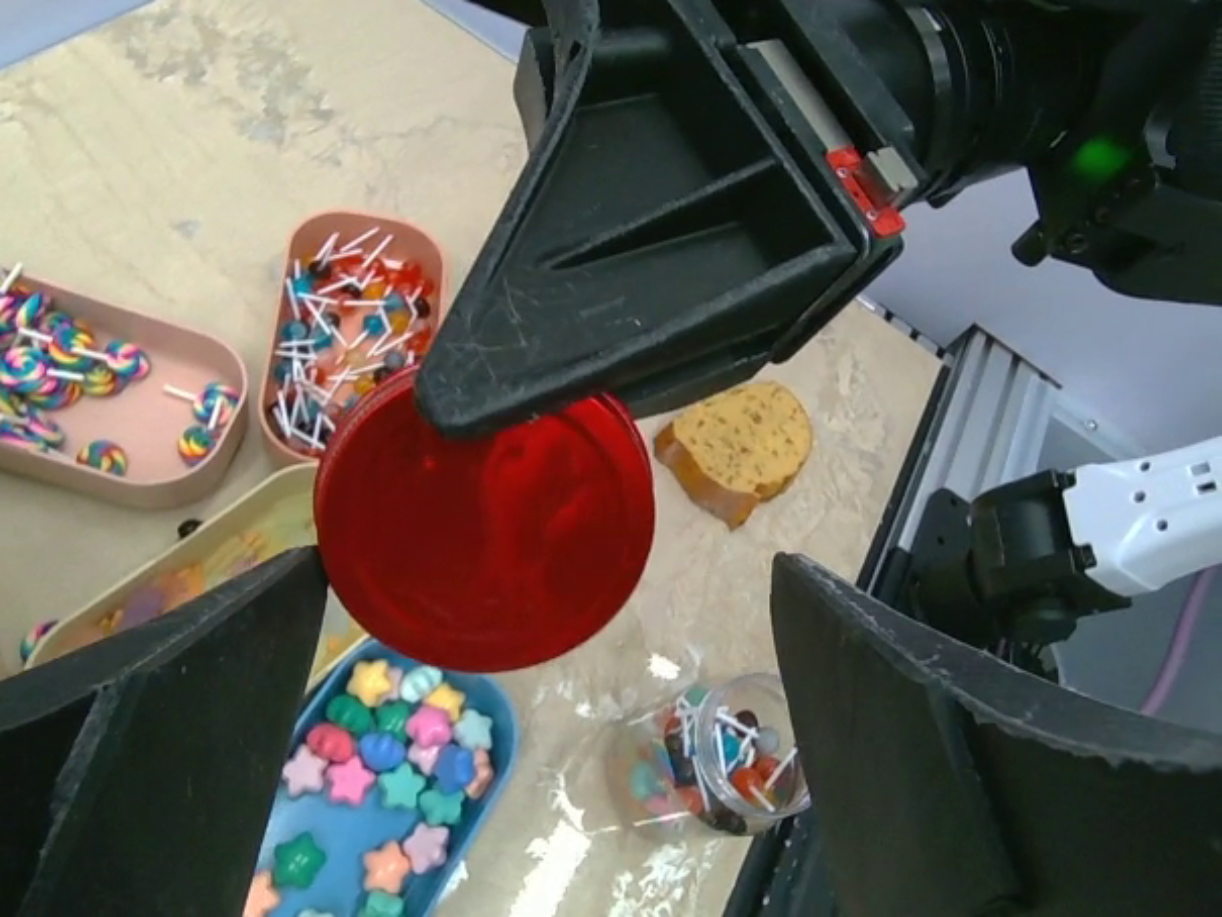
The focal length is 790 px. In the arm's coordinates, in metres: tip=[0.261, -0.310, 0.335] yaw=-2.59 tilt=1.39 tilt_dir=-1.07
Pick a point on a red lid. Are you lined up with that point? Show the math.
Red lid: pixel (483, 554)
Spot straight below the gripper: (543, 571)
Error right in the image: about -0.011 m
Error up in the image: about 0.002 m
Image right, in the arm's axes = (cos(yaw), sin(yaw)) = (cos(-2.59), sin(-2.59)) = (-0.852, -0.524)
Image up, in the arm's axes = (-sin(yaw), cos(yaw)) = (0.524, -0.852)
Move = error right * image right + error up * image up = -0.011 * (-0.852, -0.524) + 0.002 * (0.524, -0.852) = (0.010, 0.004) m
Target = tip + move = (0.261, -0.310) + (0.010, 0.004) = (0.271, -0.306) m
Distance to move = sqrt(0.010^2 + 0.004^2) = 0.011 m
Lined up (within 0.02 m)? 0.011 < 0.02, so yes
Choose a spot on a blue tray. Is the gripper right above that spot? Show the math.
Blue tray: pixel (348, 831)
Spot straight below the gripper: (543, 571)
Error right in the image: about -0.026 m
Error up in the image: about -0.024 m
Image right, in the arm's axes = (cos(yaw), sin(yaw)) = (cos(-2.59), sin(-2.59)) = (-0.852, -0.524)
Image up, in the arm's axes = (-sin(yaw), cos(yaw)) = (0.524, -0.852)
Move = error right * image right + error up * image up = -0.026 * (-0.852, -0.524) + (-0.024) * (0.524, -0.852) = (0.010, 0.034) m
Target = tip + move = (0.261, -0.310) + (0.010, 0.034) = (0.271, -0.276) m
Distance to move = sqrt(0.010^2 + 0.034^2) = 0.035 m
Lined up (within 0.02 m)? 0.035 >= 0.02, so no
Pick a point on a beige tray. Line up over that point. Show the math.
Beige tray: pixel (142, 421)
Spot straight below the gripper: (543, 571)
Error right in the image: about -0.174 m
Error up in the image: about 0.187 m
Image right, in the arm's axes = (cos(yaw), sin(yaw)) = (cos(-2.59), sin(-2.59)) = (-0.852, -0.524)
Image up, in the arm's axes = (-sin(yaw), cos(yaw)) = (0.524, -0.852)
Move = error right * image right + error up * image up = -0.174 * (-0.852, -0.524) + 0.187 * (0.524, -0.852) = (0.246, -0.068) m
Target = tip + move = (0.261, -0.310) + (0.246, -0.068) = (0.507, -0.378) m
Distance to move = sqrt(0.246^2 + (-0.068)^2) = 0.255 m
Lined up to begin with (within 0.02 m)? 0.255 >= 0.02, so no
